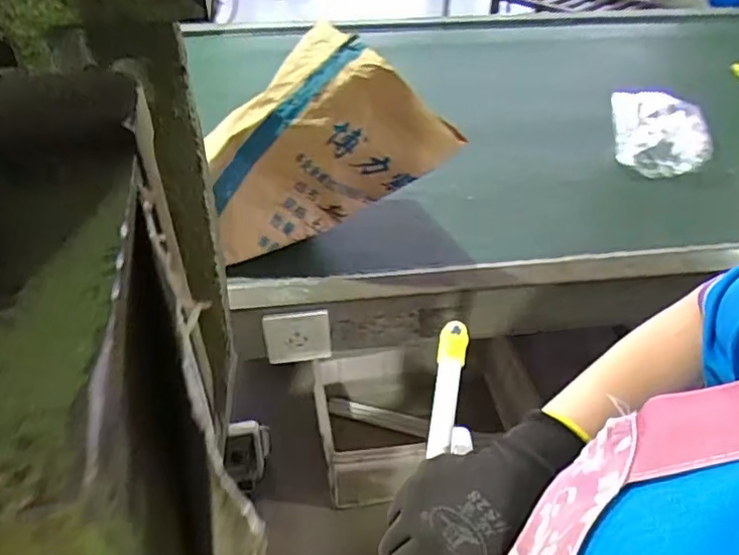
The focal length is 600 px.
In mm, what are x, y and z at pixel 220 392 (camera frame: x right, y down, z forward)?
(-57, 44, 227)

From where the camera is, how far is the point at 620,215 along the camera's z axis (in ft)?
3.753

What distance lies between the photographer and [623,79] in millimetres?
1528

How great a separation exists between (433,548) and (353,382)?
1446 millimetres

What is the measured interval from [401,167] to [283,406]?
42.02 inches

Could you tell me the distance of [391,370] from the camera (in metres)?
1.771

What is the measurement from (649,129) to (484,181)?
1.192 ft

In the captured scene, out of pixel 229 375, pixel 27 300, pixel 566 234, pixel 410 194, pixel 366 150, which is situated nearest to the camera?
pixel 27 300

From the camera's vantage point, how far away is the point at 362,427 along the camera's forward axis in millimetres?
1731

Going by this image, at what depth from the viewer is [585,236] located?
1.147 meters

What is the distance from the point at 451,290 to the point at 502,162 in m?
0.359

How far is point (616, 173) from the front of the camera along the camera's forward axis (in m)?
1.079

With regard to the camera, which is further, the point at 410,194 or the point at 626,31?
the point at 626,31

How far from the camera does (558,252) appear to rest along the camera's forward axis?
1.164m

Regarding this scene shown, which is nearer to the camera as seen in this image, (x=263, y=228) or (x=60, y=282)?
(x=60, y=282)

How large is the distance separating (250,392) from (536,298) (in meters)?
1.033

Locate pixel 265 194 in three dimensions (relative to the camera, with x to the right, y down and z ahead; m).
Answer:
(-0.147, -0.118, 0.843)

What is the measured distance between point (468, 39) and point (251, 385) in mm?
1100

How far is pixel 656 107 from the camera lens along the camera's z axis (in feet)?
3.865

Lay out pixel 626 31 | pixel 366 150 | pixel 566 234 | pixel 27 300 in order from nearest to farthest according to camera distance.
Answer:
1. pixel 27 300
2. pixel 366 150
3. pixel 566 234
4. pixel 626 31

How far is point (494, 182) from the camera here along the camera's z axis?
1084mm

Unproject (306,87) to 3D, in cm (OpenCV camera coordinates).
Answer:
(-8.3, -25.3, 79.4)
